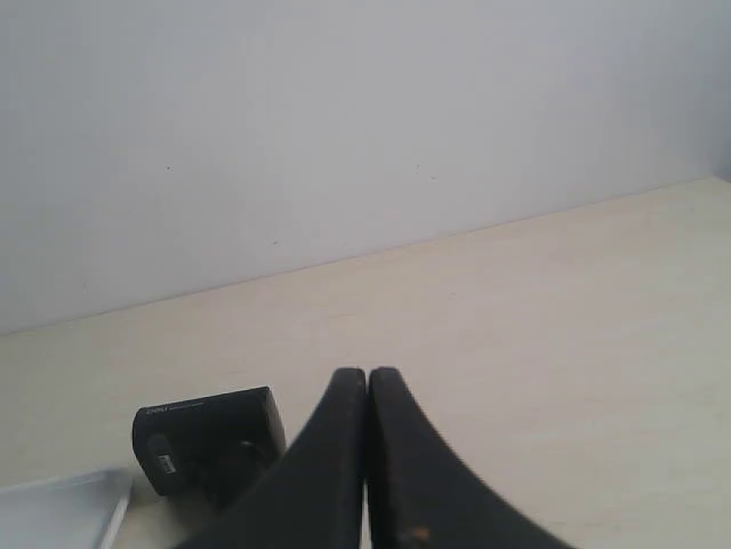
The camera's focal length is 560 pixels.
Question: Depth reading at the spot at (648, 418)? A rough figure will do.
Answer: 39cm

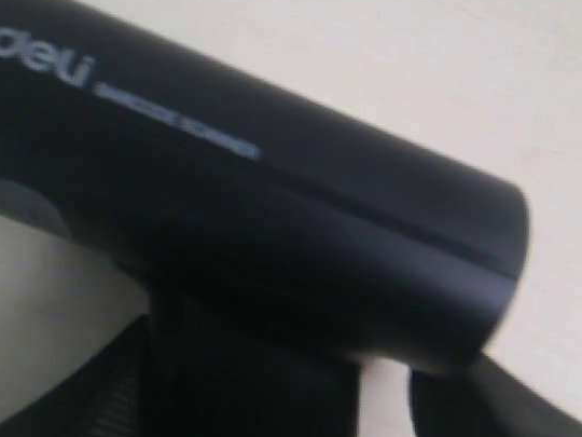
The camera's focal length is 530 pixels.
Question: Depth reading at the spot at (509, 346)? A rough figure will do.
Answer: 15cm

